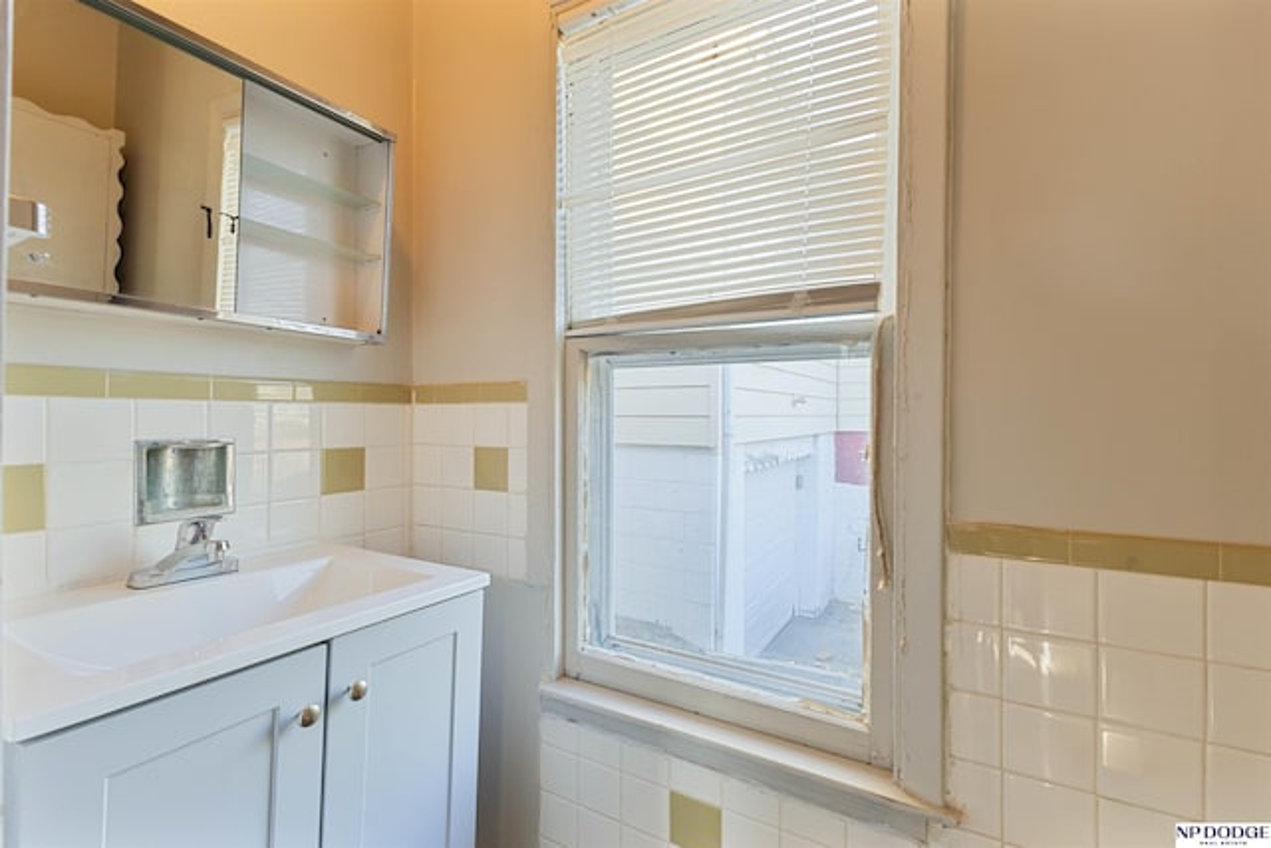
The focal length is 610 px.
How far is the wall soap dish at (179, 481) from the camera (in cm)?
117.6
